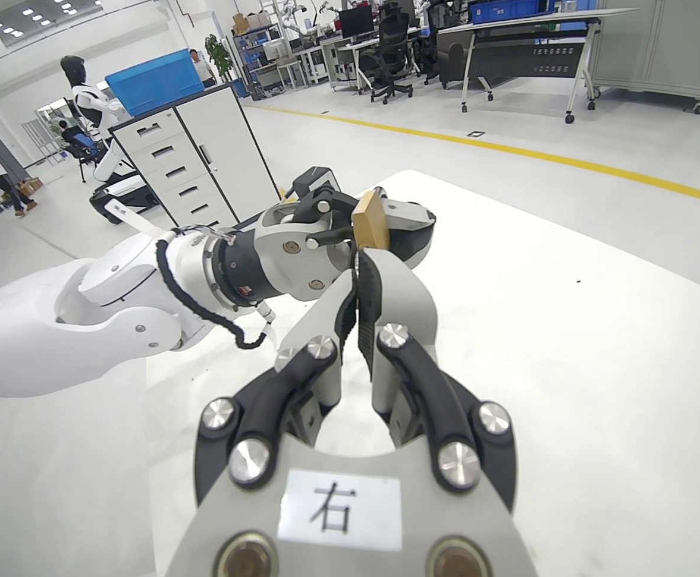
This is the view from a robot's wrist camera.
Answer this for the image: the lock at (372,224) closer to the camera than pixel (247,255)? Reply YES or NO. YES.
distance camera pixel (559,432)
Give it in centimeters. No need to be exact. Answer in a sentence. I'd say 23 centimetres.
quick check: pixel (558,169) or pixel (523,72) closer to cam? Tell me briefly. Closer: pixel (558,169)
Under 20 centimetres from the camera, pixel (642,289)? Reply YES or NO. NO.
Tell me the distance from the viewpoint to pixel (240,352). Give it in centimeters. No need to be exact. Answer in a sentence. The depth is 39 centimetres.
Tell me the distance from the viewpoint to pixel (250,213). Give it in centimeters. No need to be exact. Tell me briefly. Roughly 202 centimetres from the viewpoint.
